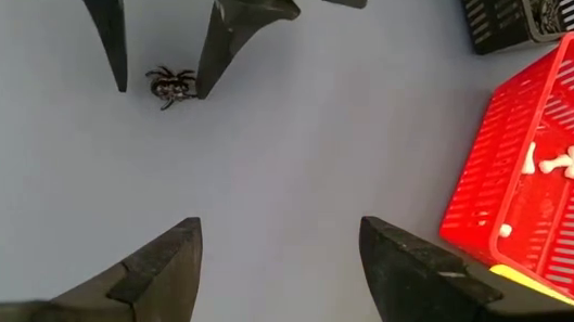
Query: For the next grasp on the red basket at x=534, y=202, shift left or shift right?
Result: right
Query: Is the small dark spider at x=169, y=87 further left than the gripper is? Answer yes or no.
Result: yes
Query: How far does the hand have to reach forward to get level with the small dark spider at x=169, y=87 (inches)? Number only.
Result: 5.1
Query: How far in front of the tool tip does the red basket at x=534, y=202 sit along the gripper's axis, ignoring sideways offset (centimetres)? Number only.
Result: 14.3
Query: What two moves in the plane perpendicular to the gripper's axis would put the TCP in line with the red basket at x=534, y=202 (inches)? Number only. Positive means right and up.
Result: [8.0, -2.0]
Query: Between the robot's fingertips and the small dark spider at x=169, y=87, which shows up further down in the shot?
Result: the robot's fingertips
